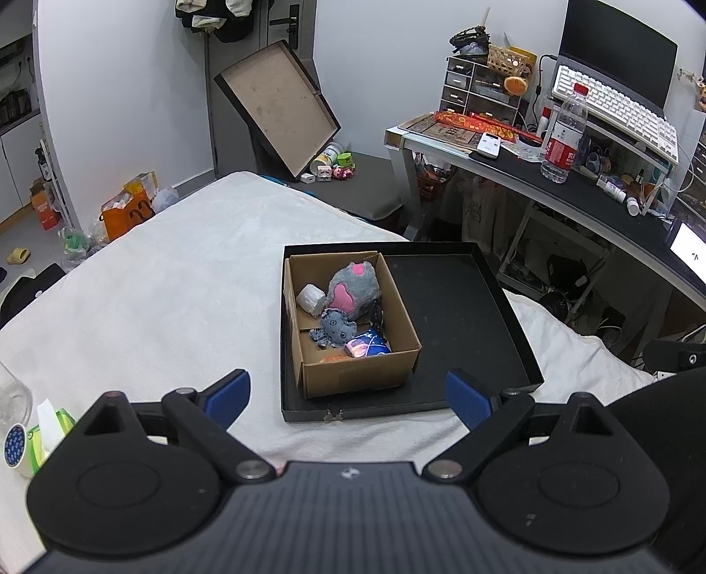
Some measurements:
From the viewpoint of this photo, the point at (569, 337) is 556 mm away.
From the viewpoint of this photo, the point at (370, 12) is 841 mm away.
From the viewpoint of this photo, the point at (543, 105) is 680 mm away.
